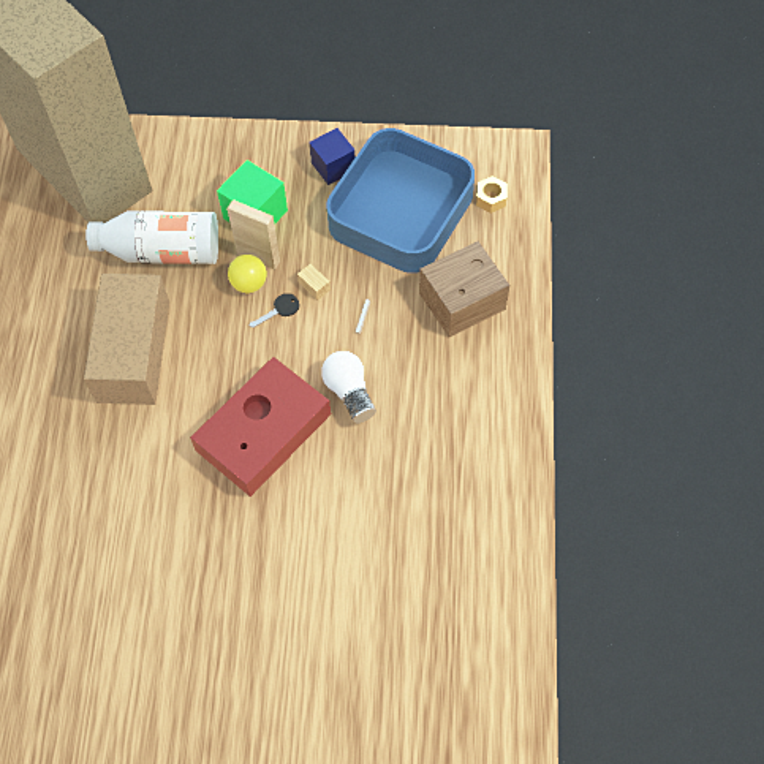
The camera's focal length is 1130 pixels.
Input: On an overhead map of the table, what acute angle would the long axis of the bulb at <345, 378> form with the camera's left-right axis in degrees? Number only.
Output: 65
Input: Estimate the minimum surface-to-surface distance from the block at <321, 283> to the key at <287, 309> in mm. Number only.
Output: 14
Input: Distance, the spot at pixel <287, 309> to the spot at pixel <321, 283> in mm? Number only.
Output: 45
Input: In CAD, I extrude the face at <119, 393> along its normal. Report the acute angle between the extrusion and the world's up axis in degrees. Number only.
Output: 90
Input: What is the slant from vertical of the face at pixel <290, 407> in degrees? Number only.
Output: 90
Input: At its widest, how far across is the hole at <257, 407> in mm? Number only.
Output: 27
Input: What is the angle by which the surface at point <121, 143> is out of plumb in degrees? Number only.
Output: 0
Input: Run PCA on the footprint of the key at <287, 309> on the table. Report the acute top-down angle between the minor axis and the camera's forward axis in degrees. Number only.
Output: 25
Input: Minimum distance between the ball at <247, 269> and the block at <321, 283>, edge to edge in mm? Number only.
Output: 32
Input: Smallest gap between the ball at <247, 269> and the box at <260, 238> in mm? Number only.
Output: 7
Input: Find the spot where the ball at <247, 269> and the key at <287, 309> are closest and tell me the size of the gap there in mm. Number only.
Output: 19
